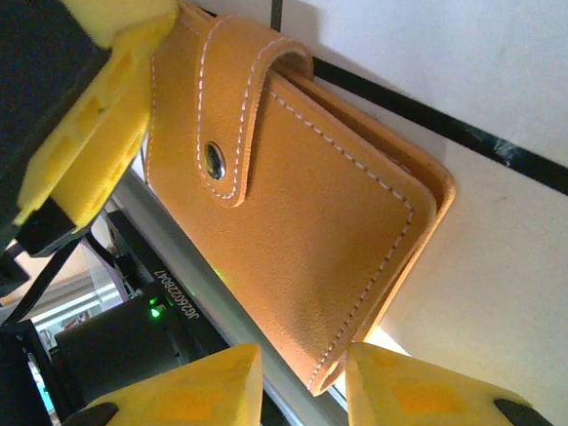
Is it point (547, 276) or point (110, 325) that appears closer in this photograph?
point (547, 276)

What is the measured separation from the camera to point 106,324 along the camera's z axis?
0.213 m

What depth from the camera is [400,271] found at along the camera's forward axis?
7.7 cm

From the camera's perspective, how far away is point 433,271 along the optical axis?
0.268ft

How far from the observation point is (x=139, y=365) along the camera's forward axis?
0.203 meters

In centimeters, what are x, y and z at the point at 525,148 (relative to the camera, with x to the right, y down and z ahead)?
(3.8, -1.0, 5.9)

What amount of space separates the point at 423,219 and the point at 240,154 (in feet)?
0.157

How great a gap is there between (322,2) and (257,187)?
0.046 meters

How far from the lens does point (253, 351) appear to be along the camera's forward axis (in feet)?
0.277

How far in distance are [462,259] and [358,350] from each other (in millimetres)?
29

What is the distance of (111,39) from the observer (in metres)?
0.069

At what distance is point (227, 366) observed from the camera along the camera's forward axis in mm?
78

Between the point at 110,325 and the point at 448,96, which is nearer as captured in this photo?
the point at 448,96

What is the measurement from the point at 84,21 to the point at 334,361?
0.093 metres

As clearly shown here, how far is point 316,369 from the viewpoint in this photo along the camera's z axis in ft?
0.355

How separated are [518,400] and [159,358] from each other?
0.189 m

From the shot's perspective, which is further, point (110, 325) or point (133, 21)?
point (110, 325)

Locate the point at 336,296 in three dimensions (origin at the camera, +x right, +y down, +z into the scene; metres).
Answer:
(0.012, 0.020, 0.090)

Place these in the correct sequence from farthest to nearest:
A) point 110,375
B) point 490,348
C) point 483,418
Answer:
point 110,375
point 490,348
point 483,418

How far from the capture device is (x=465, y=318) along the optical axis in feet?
0.260

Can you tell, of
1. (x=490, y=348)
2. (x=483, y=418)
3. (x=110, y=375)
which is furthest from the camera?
(x=110, y=375)

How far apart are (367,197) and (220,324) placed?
146 mm

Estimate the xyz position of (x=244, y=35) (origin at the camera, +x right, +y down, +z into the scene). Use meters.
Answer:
(-0.009, -0.039, 0.085)
